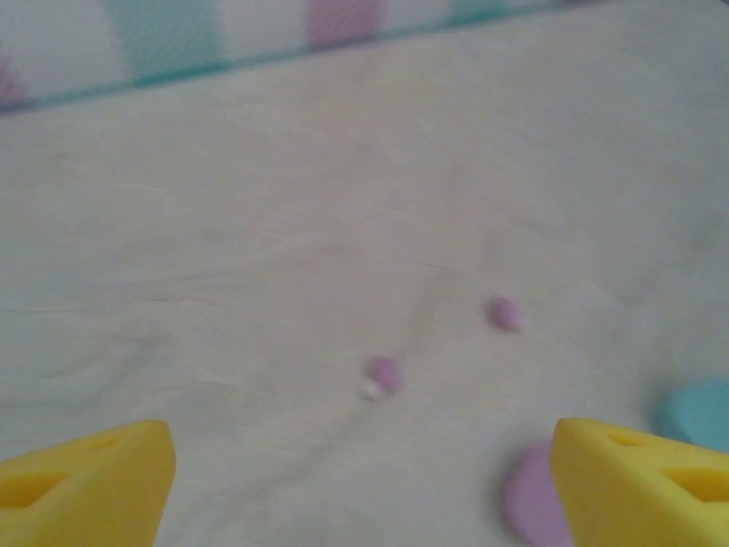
(1) Between the plaid wall at 171,46 and the table at 228,227, which is further from where the shot was taken?
Solution: plaid wall
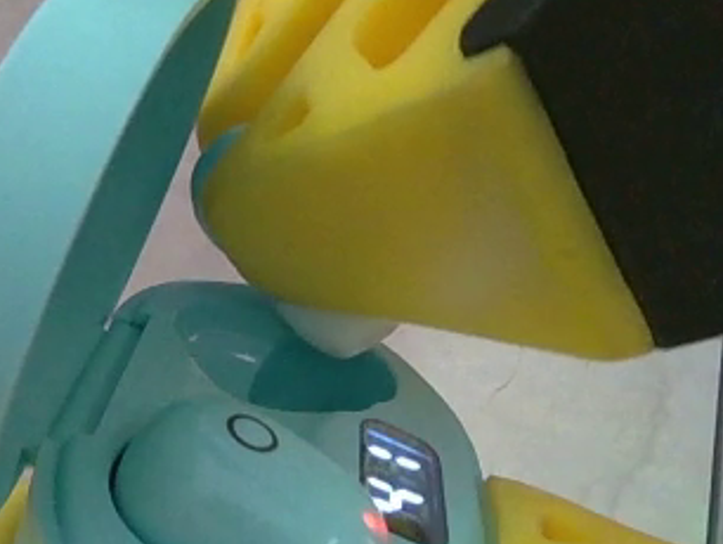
(2) Between pixel 15,313 and the small display at 400,481, which is further from where the shot was taken?
Solution: small display at 400,481
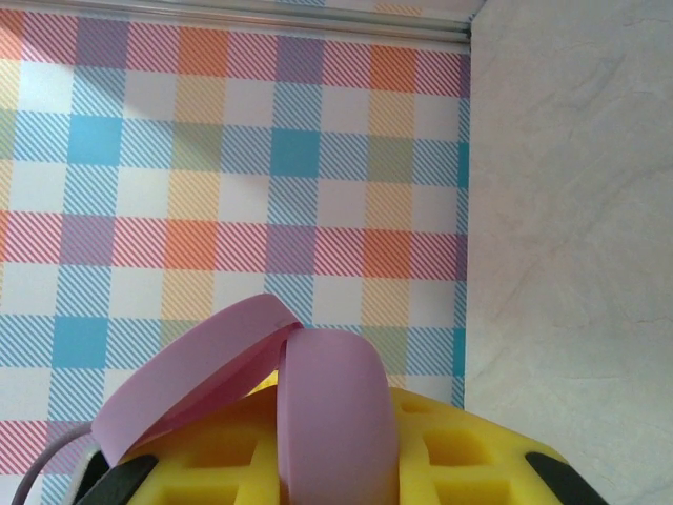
(3) Between the plaid wall at 210,158 and pixel 212,465, which is further from where the shot was taken?
Solution: plaid wall at 210,158
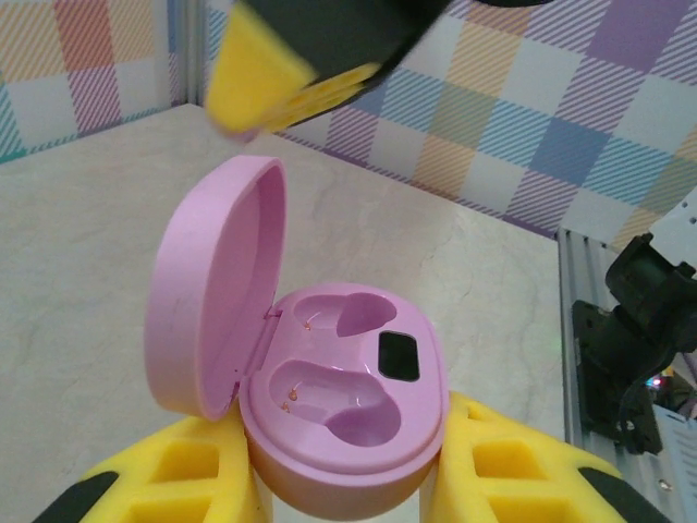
(4) Between pixel 363,38 and the case at 343,403, which is further from where the shot was taken?
Solution: pixel 363,38
